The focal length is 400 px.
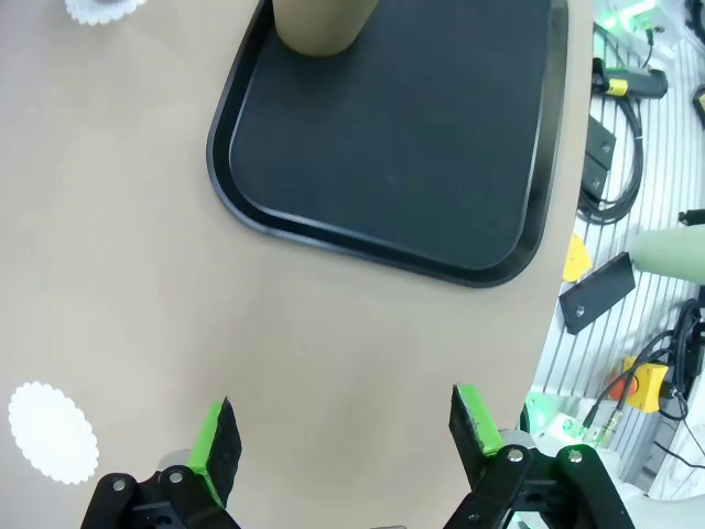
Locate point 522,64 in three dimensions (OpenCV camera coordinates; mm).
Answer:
(154, -181, 301)

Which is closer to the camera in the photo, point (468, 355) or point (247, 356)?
point (247, 356)

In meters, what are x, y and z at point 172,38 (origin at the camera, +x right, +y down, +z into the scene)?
(-0.135, -0.176, 0.249)

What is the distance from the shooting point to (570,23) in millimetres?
308

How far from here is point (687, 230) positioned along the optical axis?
0.41 metres

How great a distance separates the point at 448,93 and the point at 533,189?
0.11 meters

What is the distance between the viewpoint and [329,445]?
0.30 meters

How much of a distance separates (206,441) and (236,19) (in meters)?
0.29

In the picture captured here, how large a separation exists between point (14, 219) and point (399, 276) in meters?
0.31

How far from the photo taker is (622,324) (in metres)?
0.52

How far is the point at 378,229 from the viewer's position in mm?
288

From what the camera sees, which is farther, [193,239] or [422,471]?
[422,471]

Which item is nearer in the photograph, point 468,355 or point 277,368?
point 277,368

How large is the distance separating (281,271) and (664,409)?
67.7 centimetres

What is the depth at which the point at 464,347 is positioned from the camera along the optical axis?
31.2 cm

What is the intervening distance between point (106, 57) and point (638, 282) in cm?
73.3

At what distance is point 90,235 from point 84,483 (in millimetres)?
218

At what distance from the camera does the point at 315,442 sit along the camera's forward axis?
295mm

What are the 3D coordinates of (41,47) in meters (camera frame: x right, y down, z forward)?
(-0.260, -0.186, 0.226)

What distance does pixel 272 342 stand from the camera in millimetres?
283

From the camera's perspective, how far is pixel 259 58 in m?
0.26
